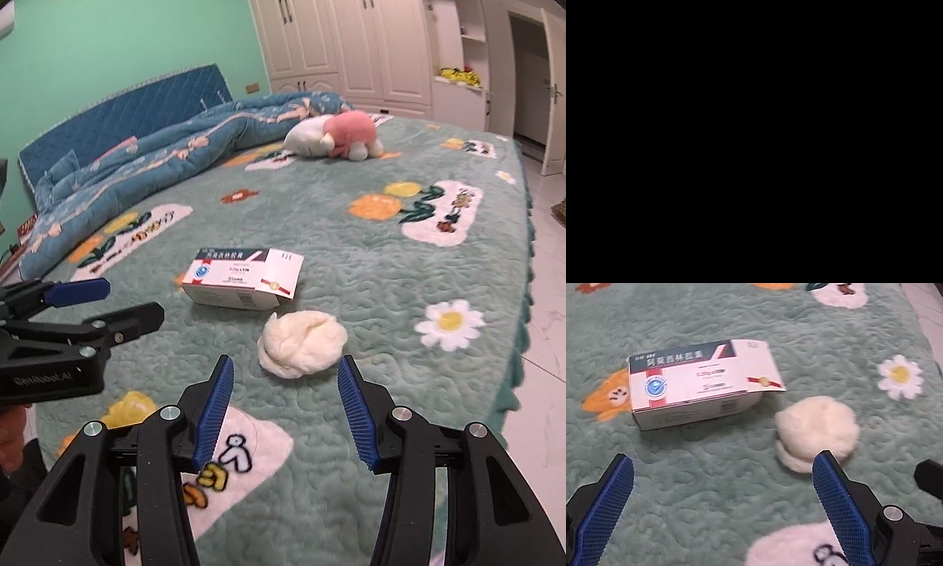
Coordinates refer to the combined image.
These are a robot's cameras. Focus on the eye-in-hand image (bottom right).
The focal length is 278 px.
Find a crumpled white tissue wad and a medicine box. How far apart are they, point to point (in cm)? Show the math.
Crumpled white tissue wad: at (817, 432), depth ≈ 23.0 cm
Medicine box: at (695, 384), depth ≈ 24.2 cm
Difference in the image plane ≈ 11.4 cm
Depth difference = 24.2 - 23.0 = 1.2 cm
Total distance = √(difference in the image plane² + depth difference²) = √(11.4² + 1.2²) = 11.5 cm
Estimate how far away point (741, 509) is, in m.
0.215
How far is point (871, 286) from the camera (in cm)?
41.7
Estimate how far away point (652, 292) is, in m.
0.406
